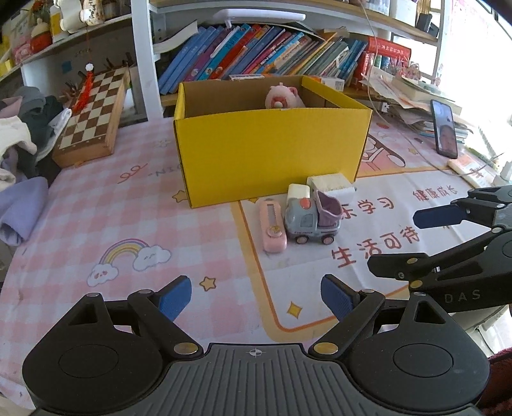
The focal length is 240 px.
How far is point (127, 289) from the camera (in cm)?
20.9
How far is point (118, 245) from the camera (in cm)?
24.9
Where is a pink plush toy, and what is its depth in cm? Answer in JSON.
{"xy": [284, 96], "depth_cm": 35.7}
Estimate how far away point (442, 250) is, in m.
0.244
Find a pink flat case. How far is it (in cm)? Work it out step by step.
Location: (271, 228)
Edges: (260, 227), (283, 224)
Size in the image = sqrt((283 - 260)**2 + (227 - 224)**2) = 23 px
Actual size ~ 2.5 cm
Depth = focal length * actual size / size in the image = 240 * 2.5 / 23 = 26.1 cm
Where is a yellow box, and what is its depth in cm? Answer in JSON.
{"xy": [271, 154], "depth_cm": 26.6}
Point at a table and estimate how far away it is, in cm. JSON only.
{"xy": [80, 224], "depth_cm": 27.2}
